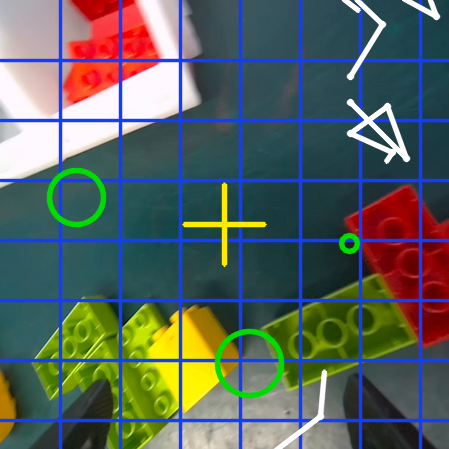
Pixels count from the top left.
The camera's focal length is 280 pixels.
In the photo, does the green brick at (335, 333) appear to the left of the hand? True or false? False
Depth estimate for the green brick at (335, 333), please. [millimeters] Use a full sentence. The camera is separated from the green brick at (335, 333) by 145 mm.
